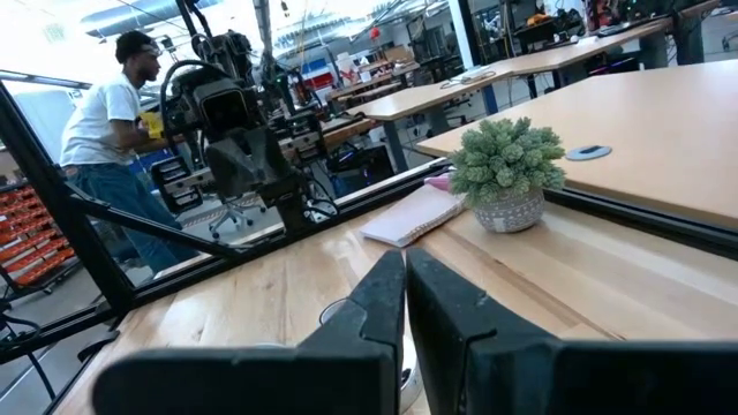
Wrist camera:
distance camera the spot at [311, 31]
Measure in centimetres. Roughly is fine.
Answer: 469cm or so.
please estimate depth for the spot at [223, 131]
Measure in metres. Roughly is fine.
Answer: That's 0.40m.
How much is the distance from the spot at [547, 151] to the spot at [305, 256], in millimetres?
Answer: The distance is about 415mm.
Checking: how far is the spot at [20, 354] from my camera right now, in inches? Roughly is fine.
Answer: About 26in from the camera.
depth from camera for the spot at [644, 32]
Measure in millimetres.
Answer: Its depth is about 2339mm.
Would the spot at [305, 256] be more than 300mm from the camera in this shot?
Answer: yes
